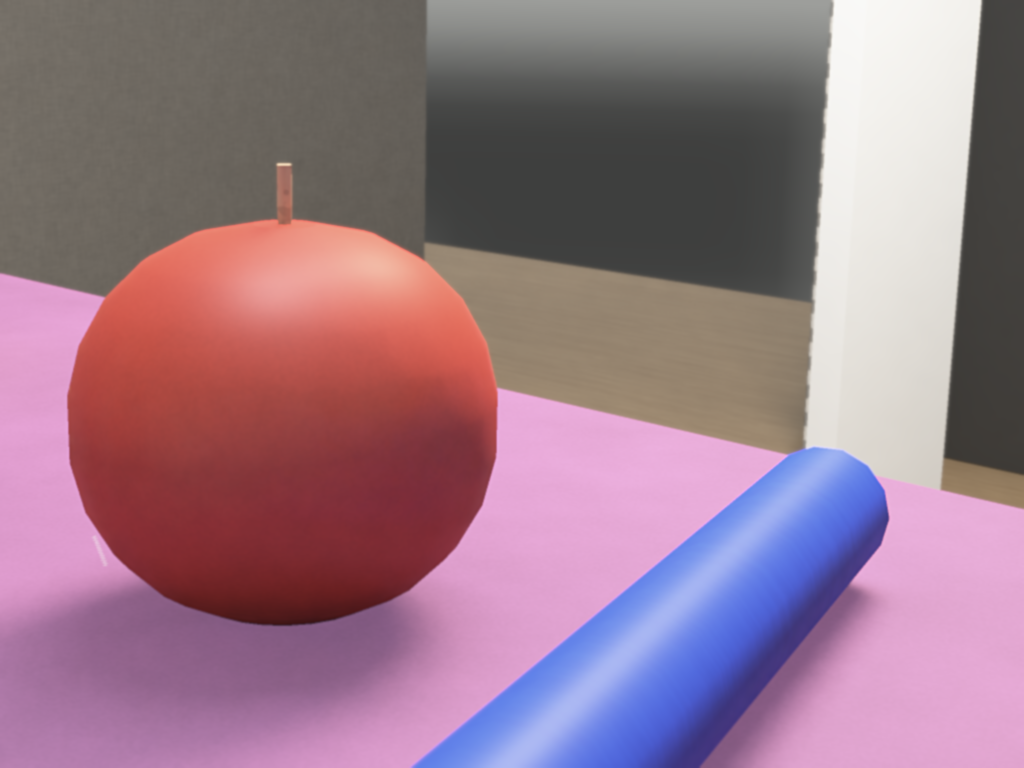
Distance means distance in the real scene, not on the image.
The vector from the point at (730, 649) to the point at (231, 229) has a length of four inches.
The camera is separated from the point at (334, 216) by two hundred three inches.
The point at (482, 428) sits eleven inches from the camera.
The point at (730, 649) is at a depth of nine inches.
